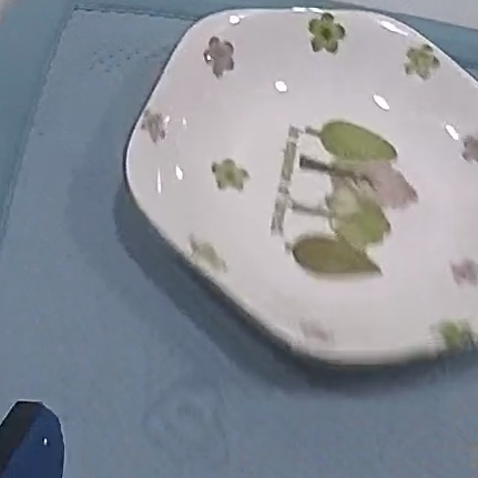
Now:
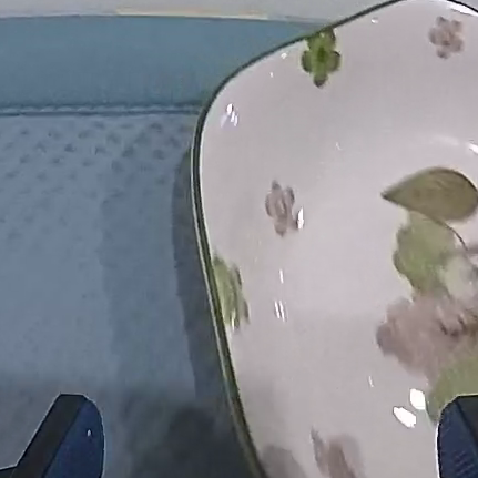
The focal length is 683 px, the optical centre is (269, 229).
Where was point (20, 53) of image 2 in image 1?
[436, 34]
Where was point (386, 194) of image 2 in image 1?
out of view
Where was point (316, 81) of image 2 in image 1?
out of view
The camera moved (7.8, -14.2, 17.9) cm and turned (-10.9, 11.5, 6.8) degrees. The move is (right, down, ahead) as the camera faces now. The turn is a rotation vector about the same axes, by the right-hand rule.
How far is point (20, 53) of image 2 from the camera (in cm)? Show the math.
Match in image 1: (436, 34)
Lens distortion: too large to triangulate
Depth by eye ≈ 18.6 cm
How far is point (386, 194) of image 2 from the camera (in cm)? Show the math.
Match in image 1: out of view, so can't triangulate
Depth by eye ≈ 21.2 cm
